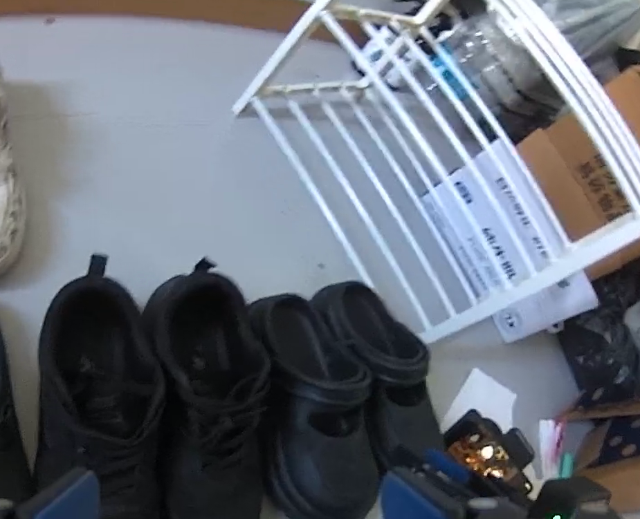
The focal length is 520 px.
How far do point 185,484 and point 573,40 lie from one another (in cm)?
104.5

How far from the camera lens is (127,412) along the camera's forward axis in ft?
1.28

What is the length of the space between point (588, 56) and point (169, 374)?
1.00 m

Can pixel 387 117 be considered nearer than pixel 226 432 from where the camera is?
No

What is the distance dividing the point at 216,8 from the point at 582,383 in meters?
0.95

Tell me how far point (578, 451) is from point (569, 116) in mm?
609

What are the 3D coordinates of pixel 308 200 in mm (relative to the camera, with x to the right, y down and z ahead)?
(-15, -85, 735)

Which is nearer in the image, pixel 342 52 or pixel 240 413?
pixel 240 413

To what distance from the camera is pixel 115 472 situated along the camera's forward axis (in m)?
0.36

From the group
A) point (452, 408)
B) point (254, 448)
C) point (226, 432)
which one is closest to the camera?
point (226, 432)

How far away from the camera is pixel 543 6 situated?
0.91 m

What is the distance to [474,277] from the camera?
0.85 m

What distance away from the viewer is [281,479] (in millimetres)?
481

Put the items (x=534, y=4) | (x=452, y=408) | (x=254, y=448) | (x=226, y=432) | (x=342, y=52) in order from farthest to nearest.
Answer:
1. (x=342, y=52)
2. (x=452, y=408)
3. (x=534, y=4)
4. (x=254, y=448)
5. (x=226, y=432)

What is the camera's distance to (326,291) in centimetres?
62.5

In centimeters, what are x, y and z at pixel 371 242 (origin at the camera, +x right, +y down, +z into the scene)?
(7.7, -2.6, 76.0)

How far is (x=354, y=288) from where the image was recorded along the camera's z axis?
0.63 m

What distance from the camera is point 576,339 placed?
0.92 meters

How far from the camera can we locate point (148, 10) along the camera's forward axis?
0.73 m

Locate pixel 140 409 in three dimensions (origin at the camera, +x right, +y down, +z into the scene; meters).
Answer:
(-0.146, 0.120, 0.386)

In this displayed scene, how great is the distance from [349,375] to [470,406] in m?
0.30

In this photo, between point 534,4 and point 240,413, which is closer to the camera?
point 240,413

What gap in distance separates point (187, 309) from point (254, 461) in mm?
159
